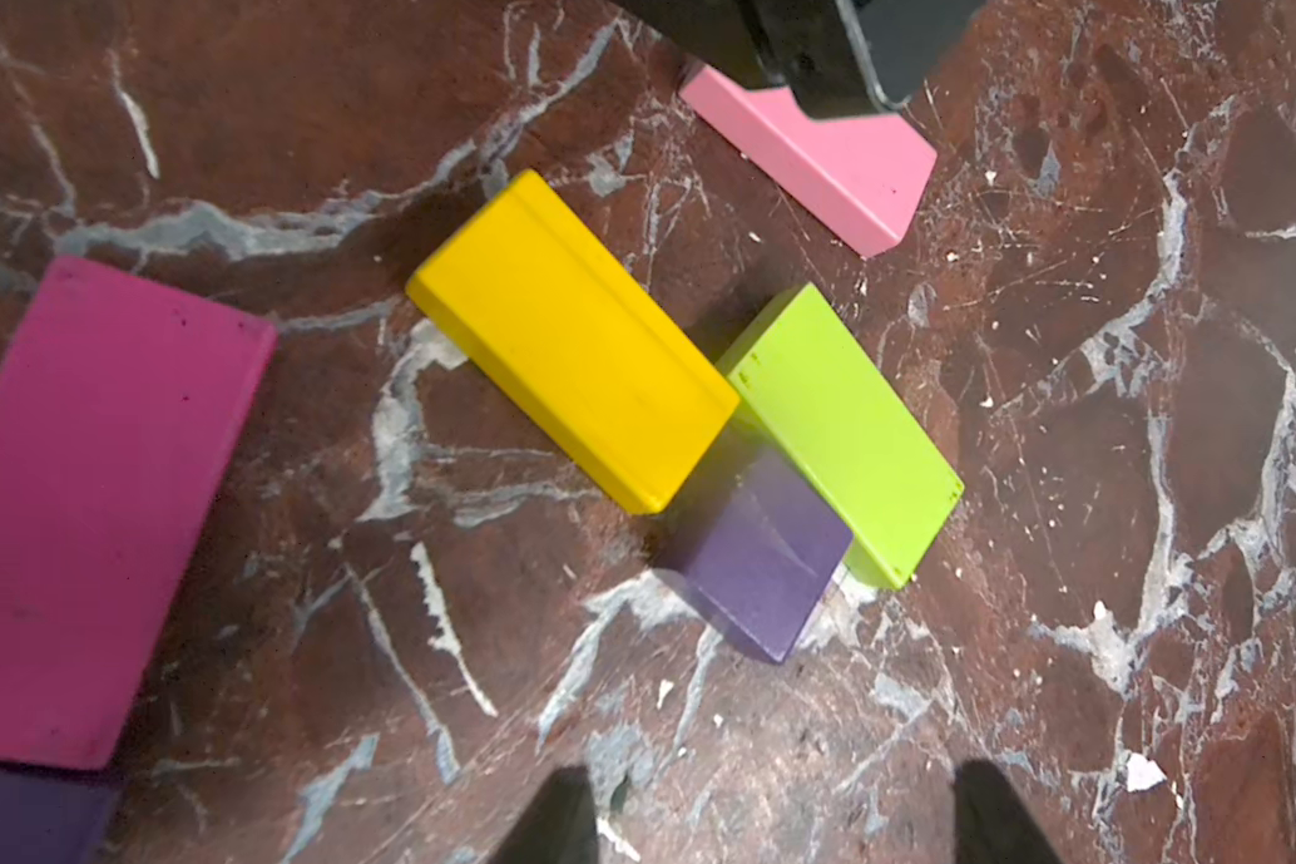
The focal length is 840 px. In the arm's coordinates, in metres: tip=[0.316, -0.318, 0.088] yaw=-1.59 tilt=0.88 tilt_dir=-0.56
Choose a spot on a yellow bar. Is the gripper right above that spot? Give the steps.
Yellow bar: at (519, 289)
Spot straight below the gripper: (563, 712)
Gap right in the picture ≈ -0.018 m
Gap up in the picture ≈ 0.070 m
Picture right, in the arm's axes = (cos(yaw), sin(yaw)) = (cos(-1.59), sin(-1.59)) = (-0.019, -1.000)
Picture up, in the arm's axes = (-sin(yaw), cos(yaw)) = (1.000, -0.019)
Move = gap right × picture right + gap up × picture up = -0.018 × (-0.019, -1.000) + 0.070 × (1.000, -0.019) = (0.070, 0.017) m
Target = tip + move = (0.316, -0.318) + (0.070, 0.017) = (0.386, -0.301) m
Distance to move = √(0.070² + 0.017²) = 0.072 m
Lined up (within 0.02 m)? 0.072 ≥ 0.02, so no
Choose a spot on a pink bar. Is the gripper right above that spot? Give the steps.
Pink bar: at (18, 623)
Spot straight below the gripper: (563, 712)
Gap right in the picture ≈ -0.078 m
Gap up in the picture ≈ 0.018 m
Picture right, in the arm's axes = (cos(yaw), sin(yaw)) = (cos(-1.59), sin(-1.59)) = (-0.019, -1.000)
Picture up, in the arm's axes = (-sin(yaw), cos(yaw)) = (1.000, -0.019)
Move = gap right × picture right + gap up × picture up = -0.078 × (-0.019, -1.000) + 0.018 × (1.000, -0.019) = (0.019, 0.078) m
Target = tip + move = (0.316, -0.318) + (0.019, 0.078) = (0.335, -0.240) m
Distance to move = √(0.019² + 0.078²) = 0.080 m
Lined up (within 0.02 m)? 0.080 ≥ 0.02, so no
